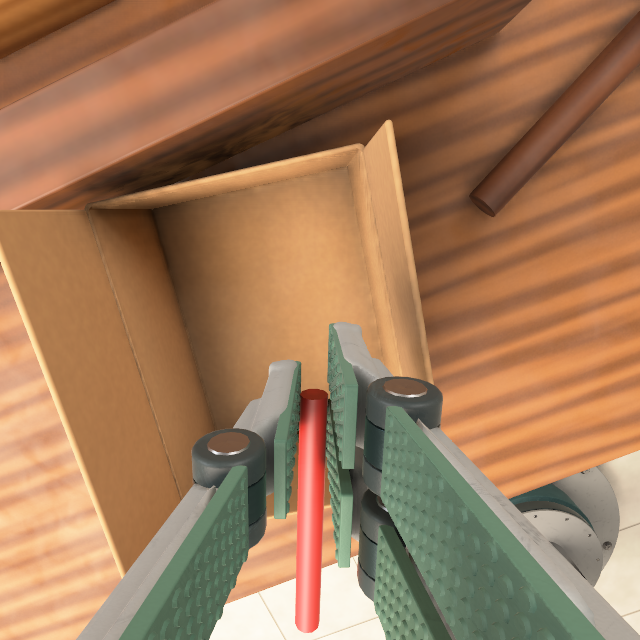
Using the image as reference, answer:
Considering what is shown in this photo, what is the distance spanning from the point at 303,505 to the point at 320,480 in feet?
0.047

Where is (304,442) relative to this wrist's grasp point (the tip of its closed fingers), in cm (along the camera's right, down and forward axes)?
(-0.4, 1.7, 1.6)

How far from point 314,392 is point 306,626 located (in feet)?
0.382

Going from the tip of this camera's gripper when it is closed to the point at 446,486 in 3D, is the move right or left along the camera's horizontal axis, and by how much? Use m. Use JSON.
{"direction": "right", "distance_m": 0.025}

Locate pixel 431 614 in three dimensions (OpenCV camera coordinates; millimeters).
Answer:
(23, 61, 91)

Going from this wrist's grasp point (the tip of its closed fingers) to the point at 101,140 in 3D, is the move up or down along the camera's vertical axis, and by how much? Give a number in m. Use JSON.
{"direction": "up", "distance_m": 0.124}

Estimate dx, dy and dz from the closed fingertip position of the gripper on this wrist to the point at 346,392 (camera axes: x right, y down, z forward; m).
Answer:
(0.010, -0.016, -0.051)

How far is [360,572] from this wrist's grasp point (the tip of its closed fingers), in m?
0.060

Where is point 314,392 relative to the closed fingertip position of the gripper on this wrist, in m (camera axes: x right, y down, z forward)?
(0.000, -0.005, 0.017)

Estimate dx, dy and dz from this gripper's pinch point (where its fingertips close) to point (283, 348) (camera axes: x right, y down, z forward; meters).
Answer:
(-0.028, -0.012, 0.197)

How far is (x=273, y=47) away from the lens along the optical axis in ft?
0.693

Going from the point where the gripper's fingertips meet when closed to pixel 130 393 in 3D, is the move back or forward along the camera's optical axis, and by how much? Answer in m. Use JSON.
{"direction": "forward", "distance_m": 0.082}

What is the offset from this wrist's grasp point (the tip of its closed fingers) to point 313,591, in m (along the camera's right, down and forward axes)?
(-0.001, 0.091, 0.034)

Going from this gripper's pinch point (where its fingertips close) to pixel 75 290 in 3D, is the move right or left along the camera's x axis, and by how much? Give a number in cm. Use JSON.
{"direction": "left", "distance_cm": 11.9}

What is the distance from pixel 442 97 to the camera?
0.328 m

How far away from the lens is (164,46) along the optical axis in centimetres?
21.1

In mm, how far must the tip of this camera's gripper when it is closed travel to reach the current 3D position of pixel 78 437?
111

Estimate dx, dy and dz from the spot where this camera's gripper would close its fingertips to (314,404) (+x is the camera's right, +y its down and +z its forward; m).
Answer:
(0.000, -0.001, 0.011)

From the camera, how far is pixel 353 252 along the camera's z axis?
351 millimetres
